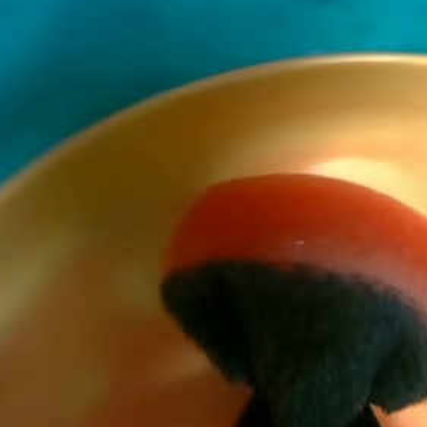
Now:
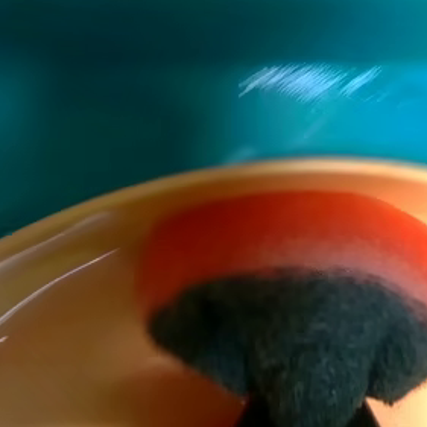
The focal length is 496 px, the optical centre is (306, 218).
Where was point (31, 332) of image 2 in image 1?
[79, 283]
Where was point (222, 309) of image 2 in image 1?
moved
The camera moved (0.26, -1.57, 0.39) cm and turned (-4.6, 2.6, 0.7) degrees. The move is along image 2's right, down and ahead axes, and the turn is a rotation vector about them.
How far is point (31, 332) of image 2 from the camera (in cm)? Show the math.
In image 1: (79, 283)
Lens distortion: small
With the camera's turn undone = (79, 283) rotated by (4.6, -2.6, -0.7) degrees = (54, 247)
Shift in y = 247 - 332 = -85 px
Pixels from centre = 247 - 218 = 29 px
Depth = (focal length * move down - pixels from centre * move ahead) / shift = (496 * (-1.57) - 29 * 0.39) / (-85) = (-778.72 - 11.31) / (-85) = -790.03 / (-85) = 9.3 cm
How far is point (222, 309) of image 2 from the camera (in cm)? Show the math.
In image 1: it moved, so can't triangulate
Depth ~ 8.7 cm
